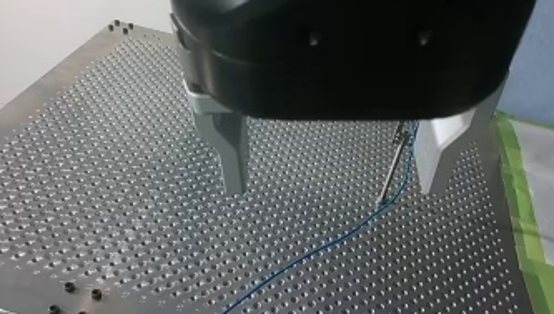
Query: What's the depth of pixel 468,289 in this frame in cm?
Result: 62.8 centimeters
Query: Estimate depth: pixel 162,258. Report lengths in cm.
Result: 59.8 centimeters
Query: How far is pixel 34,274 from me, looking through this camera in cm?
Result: 55.3 centimeters
